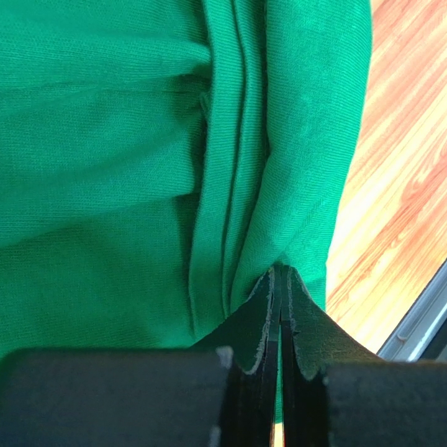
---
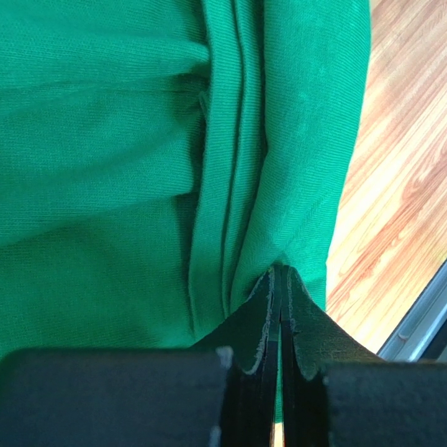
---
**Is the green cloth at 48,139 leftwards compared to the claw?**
Yep

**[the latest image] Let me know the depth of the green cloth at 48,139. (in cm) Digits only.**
9.4

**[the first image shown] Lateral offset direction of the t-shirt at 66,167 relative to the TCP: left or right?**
left

